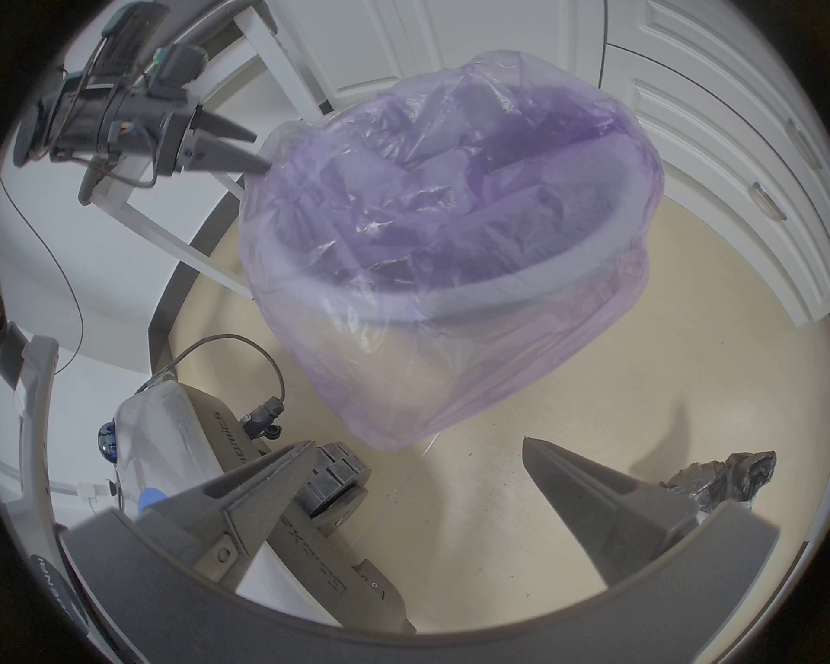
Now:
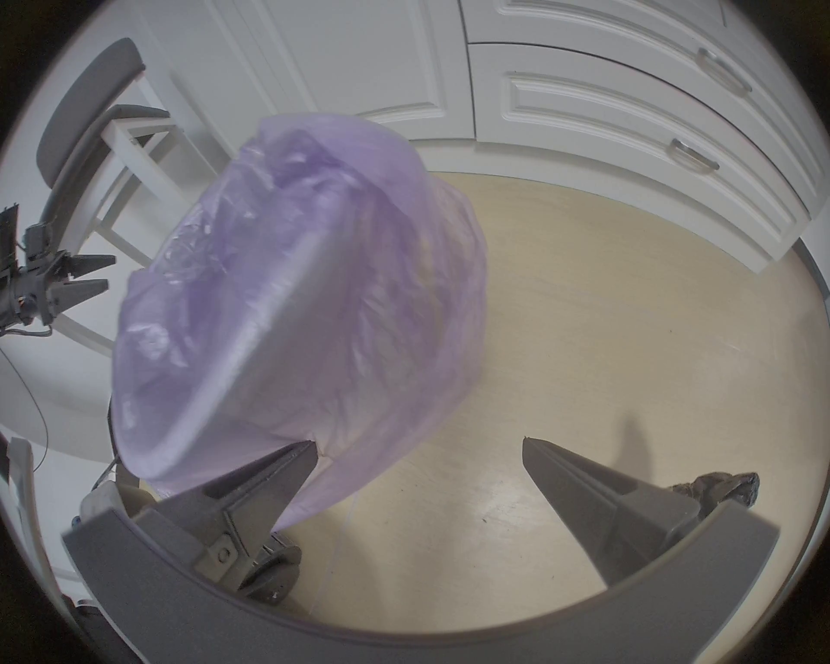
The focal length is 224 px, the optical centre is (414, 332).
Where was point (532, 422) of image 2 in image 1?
[614, 384]
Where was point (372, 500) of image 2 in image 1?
[463, 432]
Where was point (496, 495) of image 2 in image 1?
[576, 443]
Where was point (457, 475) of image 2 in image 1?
[547, 418]
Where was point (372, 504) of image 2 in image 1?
[462, 435]
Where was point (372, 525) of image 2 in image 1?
[457, 456]
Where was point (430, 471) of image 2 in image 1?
[524, 411]
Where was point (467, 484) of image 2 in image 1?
[554, 428]
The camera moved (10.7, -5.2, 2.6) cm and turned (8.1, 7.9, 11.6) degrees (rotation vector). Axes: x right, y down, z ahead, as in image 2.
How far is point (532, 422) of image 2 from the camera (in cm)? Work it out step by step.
In image 1: (614, 384)
Lens distortion: too large to triangulate
Depth by eye ≈ 23.2 cm
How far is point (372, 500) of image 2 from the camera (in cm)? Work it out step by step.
In image 1: (463, 432)
Lens distortion: too large to triangulate
Depth by eye ≈ 23.3 cm
